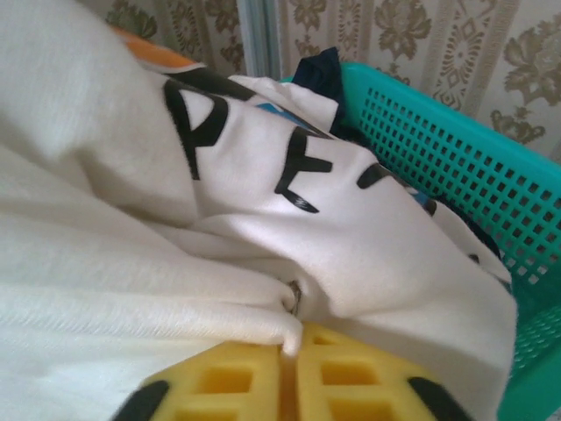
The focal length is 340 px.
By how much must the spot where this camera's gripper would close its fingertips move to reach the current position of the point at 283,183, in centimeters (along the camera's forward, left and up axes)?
(0.4, 0.1, 4.3)

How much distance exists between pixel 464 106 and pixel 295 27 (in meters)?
0.256

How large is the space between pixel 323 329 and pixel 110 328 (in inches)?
1.89

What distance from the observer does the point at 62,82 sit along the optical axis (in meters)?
0.075

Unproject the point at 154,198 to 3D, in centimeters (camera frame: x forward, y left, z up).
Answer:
(8.9, 3.3, 0.3)

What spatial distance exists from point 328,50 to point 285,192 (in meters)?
0.334

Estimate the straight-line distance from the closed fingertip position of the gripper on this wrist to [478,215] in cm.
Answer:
29.6

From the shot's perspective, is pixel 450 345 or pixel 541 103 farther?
pixel 541 103

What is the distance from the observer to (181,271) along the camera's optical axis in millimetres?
71

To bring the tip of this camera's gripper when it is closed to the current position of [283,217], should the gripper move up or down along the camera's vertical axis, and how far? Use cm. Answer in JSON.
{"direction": "up", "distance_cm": 3.3}

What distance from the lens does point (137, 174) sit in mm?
85

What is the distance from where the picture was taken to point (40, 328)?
0.064 m

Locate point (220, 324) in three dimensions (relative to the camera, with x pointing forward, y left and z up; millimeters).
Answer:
(71, 13, -24)

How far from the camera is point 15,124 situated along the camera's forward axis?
0.072 meters

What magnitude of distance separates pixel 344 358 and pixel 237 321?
24mm

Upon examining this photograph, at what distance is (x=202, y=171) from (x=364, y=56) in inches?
14.95

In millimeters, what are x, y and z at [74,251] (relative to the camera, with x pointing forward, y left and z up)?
(63, 39, -8)

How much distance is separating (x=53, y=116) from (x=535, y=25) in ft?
1.120

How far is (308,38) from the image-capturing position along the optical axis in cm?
46.5

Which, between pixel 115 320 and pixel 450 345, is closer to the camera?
pixel 115 320

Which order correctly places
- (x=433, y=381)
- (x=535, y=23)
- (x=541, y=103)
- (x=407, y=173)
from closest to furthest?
(x=433, y=381) → (x=535, y=23) → (x=541, y=103) → (x=407, y=173)

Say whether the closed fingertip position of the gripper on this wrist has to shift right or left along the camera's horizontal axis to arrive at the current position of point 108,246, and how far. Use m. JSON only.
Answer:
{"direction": "left", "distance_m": 0.036}

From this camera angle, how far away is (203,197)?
0.314 ft

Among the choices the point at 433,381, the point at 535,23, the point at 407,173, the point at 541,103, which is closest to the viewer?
the point at 433,381

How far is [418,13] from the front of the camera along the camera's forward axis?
0.334 metres

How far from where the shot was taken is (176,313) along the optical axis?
69 millimetres

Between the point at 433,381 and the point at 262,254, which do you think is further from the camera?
the point at 262,254
